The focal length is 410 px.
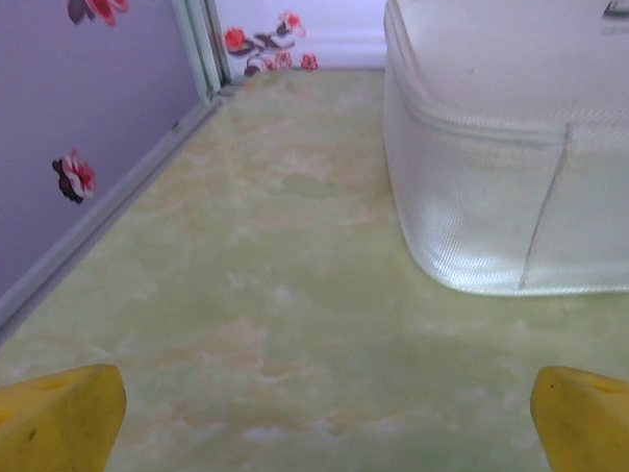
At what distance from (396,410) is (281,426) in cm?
4.6

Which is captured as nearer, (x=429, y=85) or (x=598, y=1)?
(x=429, y=85)

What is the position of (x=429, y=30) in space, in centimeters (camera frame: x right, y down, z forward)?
(6.3, -11.3, 22.2)

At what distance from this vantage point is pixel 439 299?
20.2 cm

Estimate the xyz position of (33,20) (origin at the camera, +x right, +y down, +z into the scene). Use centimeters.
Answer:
(-20.6, -15.8, 30.0)

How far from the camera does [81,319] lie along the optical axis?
216 mm

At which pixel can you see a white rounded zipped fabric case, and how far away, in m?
(530, 151), 0.147 m

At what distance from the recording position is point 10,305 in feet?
0.89

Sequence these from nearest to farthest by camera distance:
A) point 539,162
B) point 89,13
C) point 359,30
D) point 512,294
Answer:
point 539,162, point 512,294, point 89,13, point 359,30

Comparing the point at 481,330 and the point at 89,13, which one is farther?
the point at 89,13

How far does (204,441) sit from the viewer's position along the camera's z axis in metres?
0.16

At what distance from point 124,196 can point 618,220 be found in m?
0.36

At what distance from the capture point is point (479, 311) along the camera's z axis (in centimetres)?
19.5

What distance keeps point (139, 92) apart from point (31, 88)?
11.8 cm

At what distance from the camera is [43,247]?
326 millimetres

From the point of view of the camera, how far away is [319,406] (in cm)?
16.8

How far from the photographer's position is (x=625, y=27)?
20.0 cm

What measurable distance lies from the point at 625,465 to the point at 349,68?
46.7cm
